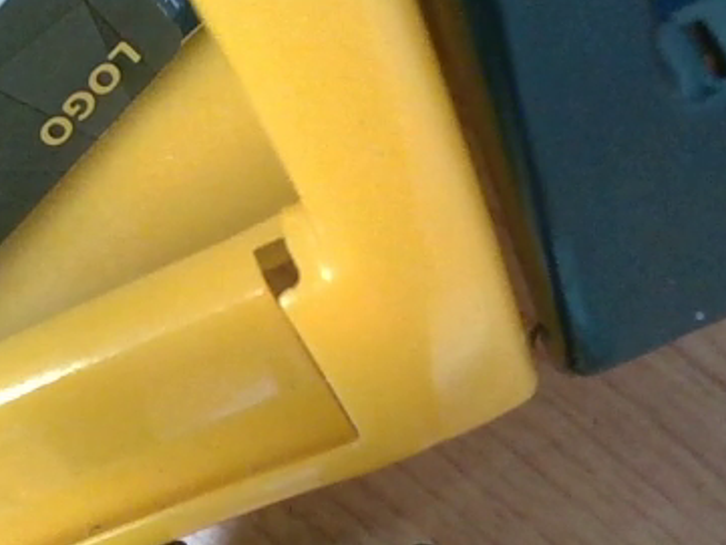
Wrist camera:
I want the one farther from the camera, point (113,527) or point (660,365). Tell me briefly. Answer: Of point (113,527) and point (660,365), the camera is farther from point (660,365).
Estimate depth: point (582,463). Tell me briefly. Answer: In camera coordinates, point (582,463) has a depth of 9.6 centimetres.
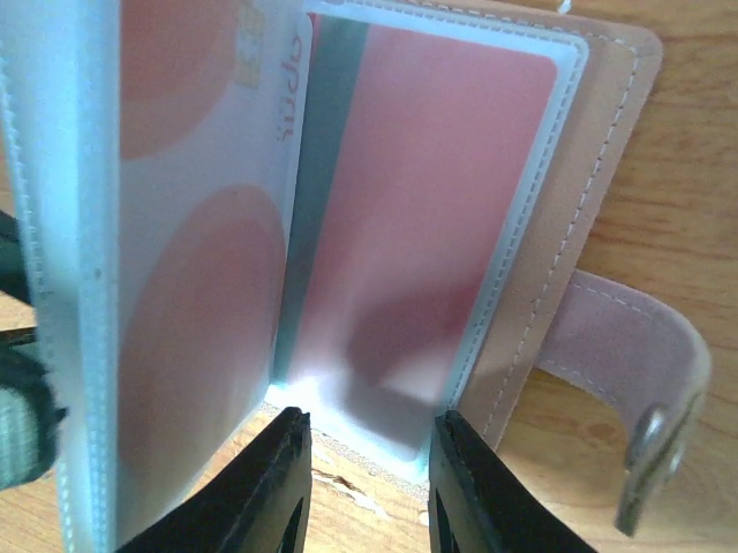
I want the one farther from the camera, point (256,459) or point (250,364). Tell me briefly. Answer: Of point (256,459) and point (250,364), the camera is farther from point (250,364).
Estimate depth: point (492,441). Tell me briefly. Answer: In camera coordinates, point (492,441) has a depth of 9.9 centimetres.
